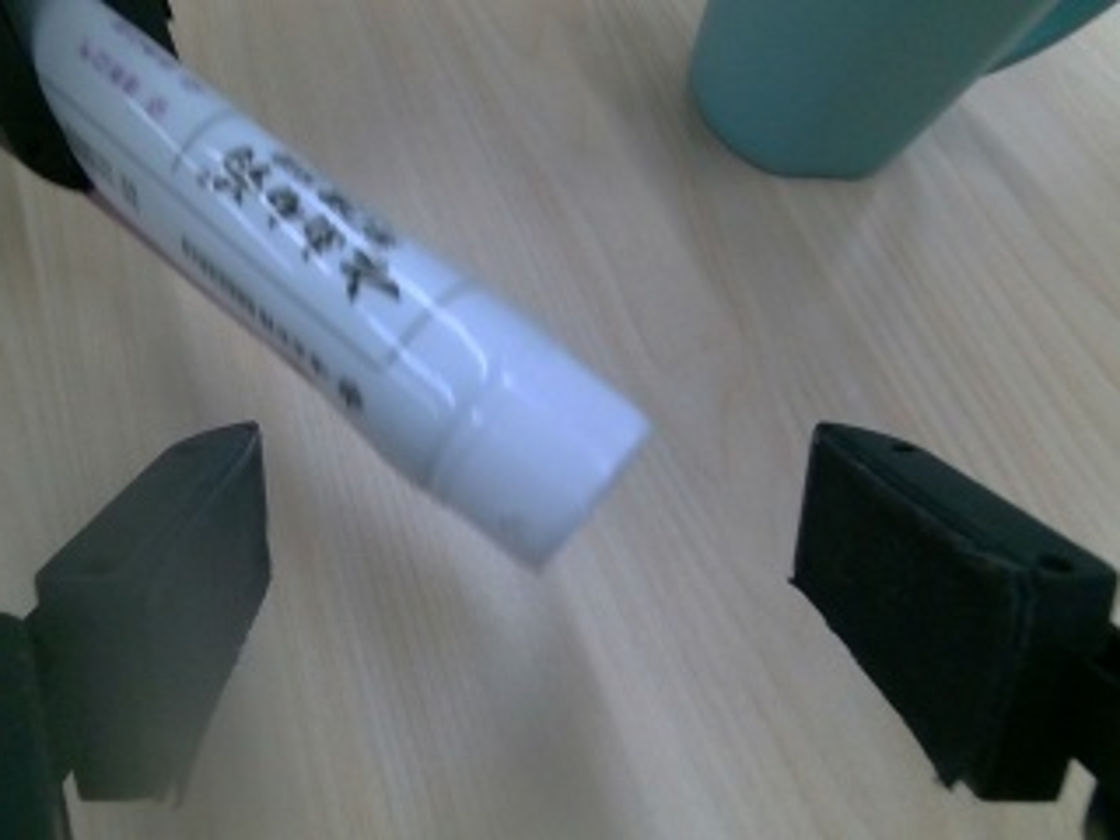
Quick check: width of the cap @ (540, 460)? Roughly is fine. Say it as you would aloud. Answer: two centimetres
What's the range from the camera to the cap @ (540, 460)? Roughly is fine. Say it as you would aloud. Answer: ten centimetres
